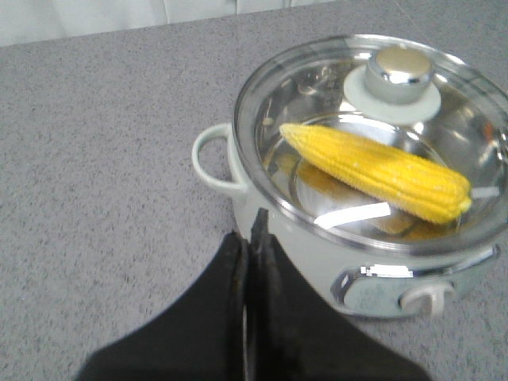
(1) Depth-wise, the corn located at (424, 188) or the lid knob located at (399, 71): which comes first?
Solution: lid knob
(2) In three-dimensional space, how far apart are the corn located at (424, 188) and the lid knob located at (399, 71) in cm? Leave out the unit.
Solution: 11.4
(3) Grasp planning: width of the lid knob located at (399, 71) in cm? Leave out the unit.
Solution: 4.4
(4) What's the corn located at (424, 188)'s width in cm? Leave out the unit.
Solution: 4.6
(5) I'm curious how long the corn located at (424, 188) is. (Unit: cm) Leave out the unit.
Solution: 18.5
